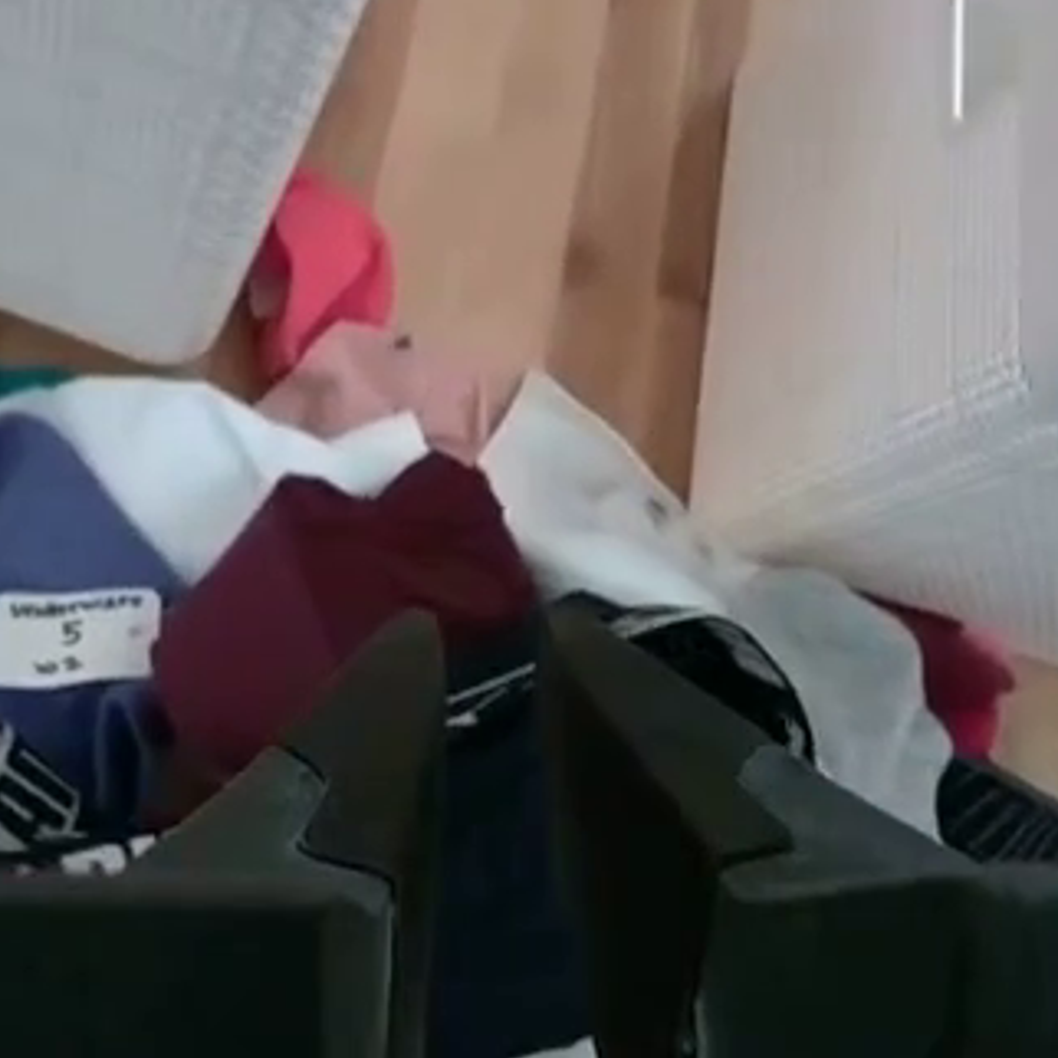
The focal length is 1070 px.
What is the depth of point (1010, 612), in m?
0.389
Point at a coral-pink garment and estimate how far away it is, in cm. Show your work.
Location: (369, 376)
Endpoints: (295, 364), (492, 430)
Size in the image = √((492 - 295)² + (430 - 364)²) = 208 px
Physical size ≈ 8.0 cm
Distance = focal length · physical size / size in the image = 1070 · 8.0 / 208 = 41.2 cm
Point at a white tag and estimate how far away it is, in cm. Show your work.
Location: (70, 639)
Endpoints: (67, 594), (70, 686)
Size in the image = √((70 - 67)² + (686 - 594)²) = 92 px
Physical size ≈ 2.9 cm
Distance = focal length · physical size / size in the image = 1070 · 2.9 / 92 = 33.7 cm
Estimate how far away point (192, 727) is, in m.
0.278
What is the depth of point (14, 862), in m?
0.292
